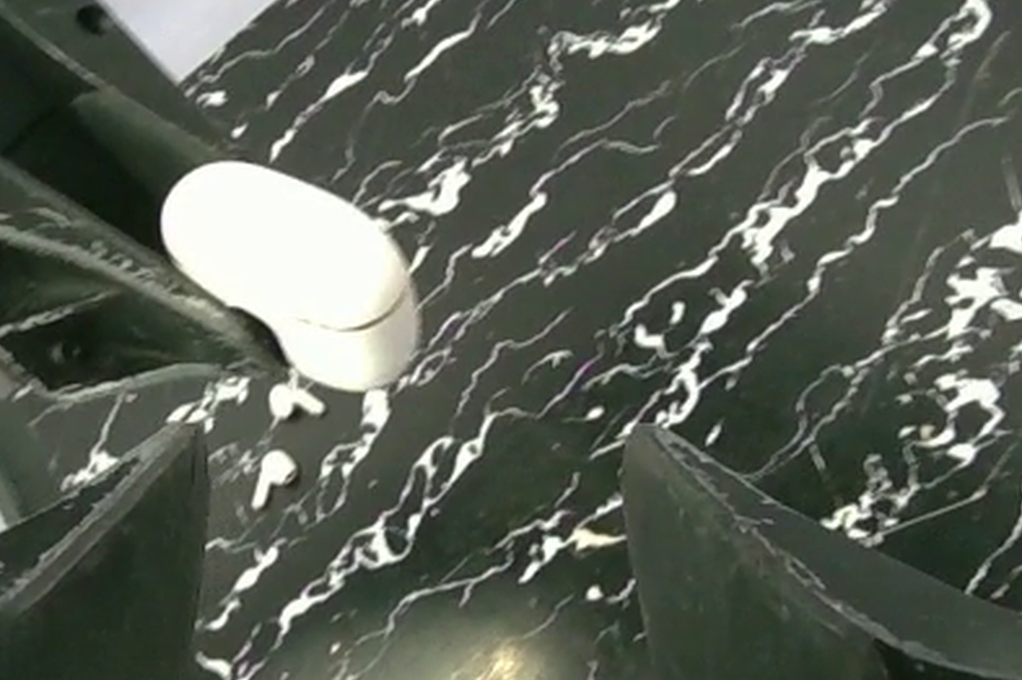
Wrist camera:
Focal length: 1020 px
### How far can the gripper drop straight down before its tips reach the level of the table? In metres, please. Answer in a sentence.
To bring its tips level with the table, the hand must descend 0.351 m.

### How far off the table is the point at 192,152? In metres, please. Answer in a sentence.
The point at 192,152 is 0.334 m above the table.

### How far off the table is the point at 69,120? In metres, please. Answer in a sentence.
The point at 69,120 is 0.331 m above the table.

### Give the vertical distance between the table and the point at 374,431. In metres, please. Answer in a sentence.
Relative to the table, the height of the point at 374,431 is 0.000 m.

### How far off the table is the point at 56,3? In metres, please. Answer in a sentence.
Relative to the table, the height of the point at 56,3 is 0.354 m.

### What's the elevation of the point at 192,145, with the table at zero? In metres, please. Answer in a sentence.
Measured up from the table, the point at 192,145 is at 0.335 m.

